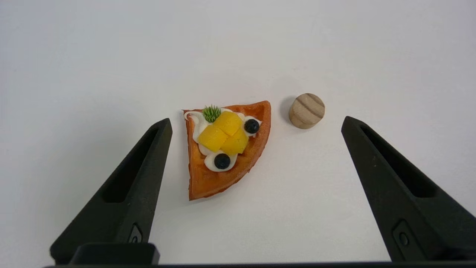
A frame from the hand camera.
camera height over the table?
9.6 inches

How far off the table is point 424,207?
6.7 inches

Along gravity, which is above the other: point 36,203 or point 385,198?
Point 385,198

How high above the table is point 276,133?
0.0 inches

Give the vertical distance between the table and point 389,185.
6.2 inches

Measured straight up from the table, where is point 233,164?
1.6 inches

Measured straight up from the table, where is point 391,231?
6.1 inches

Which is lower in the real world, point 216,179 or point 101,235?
Point 216,179

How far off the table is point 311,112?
0.8 inches

